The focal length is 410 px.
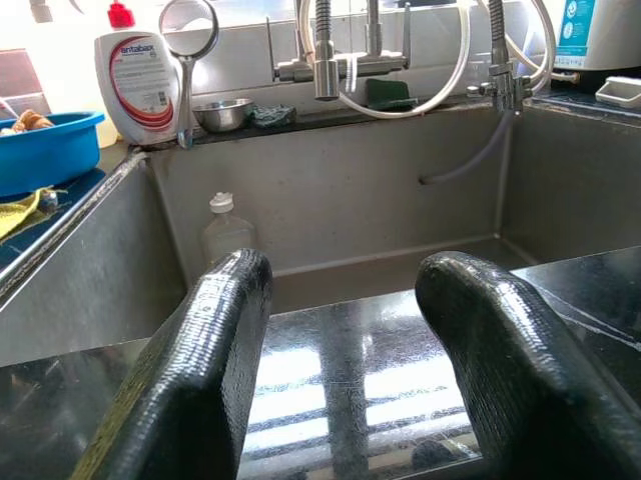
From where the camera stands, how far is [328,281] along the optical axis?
613 mm

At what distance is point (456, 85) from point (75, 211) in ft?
1.656

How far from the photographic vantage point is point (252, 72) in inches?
21.89

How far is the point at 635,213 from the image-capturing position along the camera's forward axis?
418mm

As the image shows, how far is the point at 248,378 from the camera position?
0.080 meters

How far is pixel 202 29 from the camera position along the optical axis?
0.518 m

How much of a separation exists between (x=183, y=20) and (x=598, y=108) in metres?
0.519

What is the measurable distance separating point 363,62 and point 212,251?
32.5 centimetres

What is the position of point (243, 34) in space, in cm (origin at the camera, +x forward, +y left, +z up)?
(53.7, 10.7, 27.9)

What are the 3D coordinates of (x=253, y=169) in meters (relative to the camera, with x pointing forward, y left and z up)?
(0.563, 0.098, 0.100)

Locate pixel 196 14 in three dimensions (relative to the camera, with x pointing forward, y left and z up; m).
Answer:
(0.513, 0.164, 0.293)

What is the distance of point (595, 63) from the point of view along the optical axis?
520 millimetres

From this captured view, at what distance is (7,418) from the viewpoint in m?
0.134

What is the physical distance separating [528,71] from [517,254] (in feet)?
0.887

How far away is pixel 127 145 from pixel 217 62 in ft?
0.541

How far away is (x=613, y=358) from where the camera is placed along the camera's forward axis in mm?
129

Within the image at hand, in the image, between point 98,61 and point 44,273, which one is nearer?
point 44,273

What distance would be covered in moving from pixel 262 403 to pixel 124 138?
490mm

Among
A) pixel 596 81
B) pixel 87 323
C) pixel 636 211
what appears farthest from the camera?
pixel 596 81

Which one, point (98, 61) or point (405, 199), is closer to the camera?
point (98, 61)

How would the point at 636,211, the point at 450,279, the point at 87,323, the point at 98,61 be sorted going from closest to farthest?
the point at 450,279
the point at 87,323
the point at 636,211
the point at 98,61

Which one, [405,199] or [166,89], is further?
[405,199]

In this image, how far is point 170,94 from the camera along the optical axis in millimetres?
507
